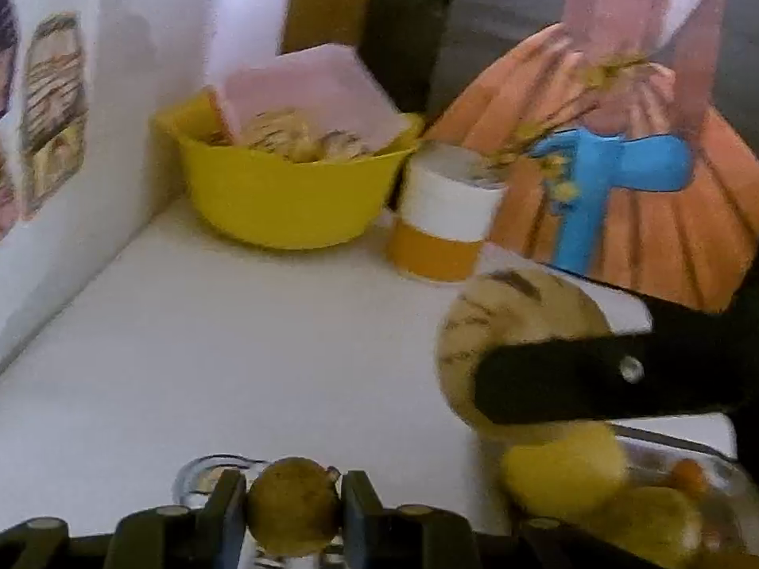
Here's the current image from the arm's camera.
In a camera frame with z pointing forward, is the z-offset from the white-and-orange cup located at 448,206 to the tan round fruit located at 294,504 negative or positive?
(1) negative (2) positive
1
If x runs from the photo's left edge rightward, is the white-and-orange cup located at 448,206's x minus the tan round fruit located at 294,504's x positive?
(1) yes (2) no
1
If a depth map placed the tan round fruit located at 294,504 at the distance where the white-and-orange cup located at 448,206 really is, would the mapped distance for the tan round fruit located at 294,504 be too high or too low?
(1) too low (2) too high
2
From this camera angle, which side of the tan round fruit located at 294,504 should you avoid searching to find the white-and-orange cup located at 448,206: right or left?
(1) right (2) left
2
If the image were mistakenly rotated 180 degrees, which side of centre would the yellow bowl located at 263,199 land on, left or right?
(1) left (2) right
2
